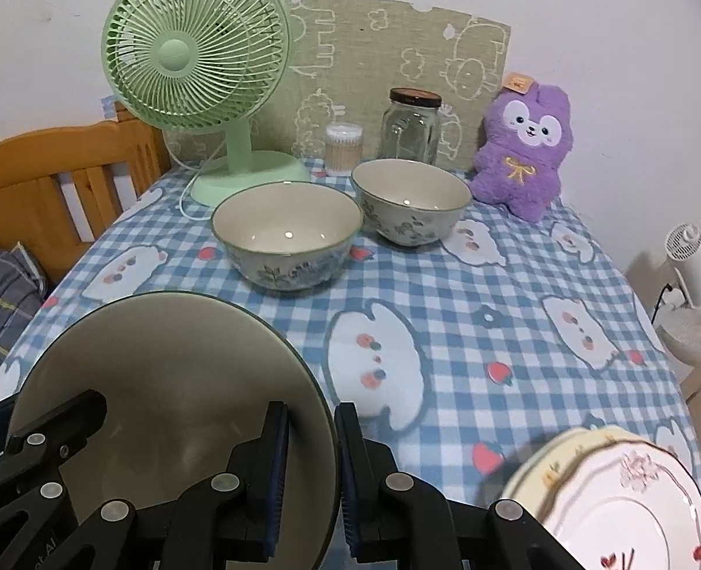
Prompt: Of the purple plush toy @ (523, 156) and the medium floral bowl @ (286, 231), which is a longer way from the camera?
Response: the purple plush toy

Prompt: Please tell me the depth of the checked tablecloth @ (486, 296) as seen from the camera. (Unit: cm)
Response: around 33.7 centimeters

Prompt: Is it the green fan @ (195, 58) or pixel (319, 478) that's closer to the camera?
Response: pixel (319, 478)

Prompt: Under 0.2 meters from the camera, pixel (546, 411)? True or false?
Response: false

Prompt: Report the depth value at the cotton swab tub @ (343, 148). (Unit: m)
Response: around 0.483 meters

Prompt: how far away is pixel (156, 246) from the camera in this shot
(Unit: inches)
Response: around 14.0 inches

